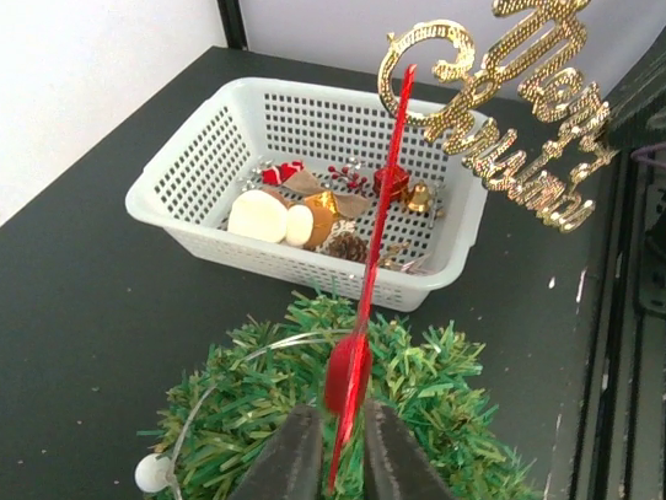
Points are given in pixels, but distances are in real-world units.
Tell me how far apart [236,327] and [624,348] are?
0.393 m

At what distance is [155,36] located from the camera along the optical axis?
79.1 centimetres

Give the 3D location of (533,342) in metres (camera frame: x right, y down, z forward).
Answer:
(0.201, 0.092, 0.477)

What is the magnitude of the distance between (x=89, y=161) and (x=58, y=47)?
6.06 inches

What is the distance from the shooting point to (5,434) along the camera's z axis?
17.78 inches

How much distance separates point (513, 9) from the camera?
0.525 ft

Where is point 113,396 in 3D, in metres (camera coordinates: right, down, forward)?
(-0.214, 0.143, 0.470)

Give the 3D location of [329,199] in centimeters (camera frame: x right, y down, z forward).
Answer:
(-0.3, -5.8, 56.0)

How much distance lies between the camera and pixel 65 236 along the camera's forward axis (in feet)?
2.021

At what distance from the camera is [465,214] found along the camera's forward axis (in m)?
0.454

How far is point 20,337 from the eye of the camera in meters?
0.520

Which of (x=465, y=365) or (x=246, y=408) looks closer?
(x=246, y=408)

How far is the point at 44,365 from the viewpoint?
1.631 ft

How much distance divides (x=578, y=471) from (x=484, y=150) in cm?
34.7

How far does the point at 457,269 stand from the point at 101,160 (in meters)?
0.558

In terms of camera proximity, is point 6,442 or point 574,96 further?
point 6,442

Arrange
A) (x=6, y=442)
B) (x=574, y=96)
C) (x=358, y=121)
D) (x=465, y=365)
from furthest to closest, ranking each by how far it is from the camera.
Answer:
(x=358, y=121)
(x=6, y=442)
(x=465, y=365)
(x=574, y=96)

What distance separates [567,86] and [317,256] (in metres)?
0.280

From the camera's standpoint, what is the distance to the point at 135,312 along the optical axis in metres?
0.532

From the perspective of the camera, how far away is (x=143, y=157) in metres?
0.711

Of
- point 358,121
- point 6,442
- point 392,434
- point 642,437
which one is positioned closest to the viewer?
point 392,434

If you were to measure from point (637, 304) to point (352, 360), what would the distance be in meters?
0.490

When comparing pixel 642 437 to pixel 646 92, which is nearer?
pixel 646 92
